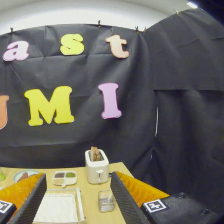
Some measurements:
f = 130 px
(1) How far does pixel (16, 101) lie from the point of view of this shot? Tell me briefly.
Solution: Looks like 73.4 centimeters.
(2) Can you tell how much farther the camera is from pixel (174, 157) than from pixel (53, 194)? Tell me briefly.
Solution: About 38.6 centimeters.
(3) Tell me the distance between the camera and pixel (125, 97). Answer in a sentence.
Solution: I'd say 103.0 centimeters.
(4) From this vantage point, how far off is pixel (156, 59)? Tell me briefly.
Solution: Estimated at 101.2 centimeters.
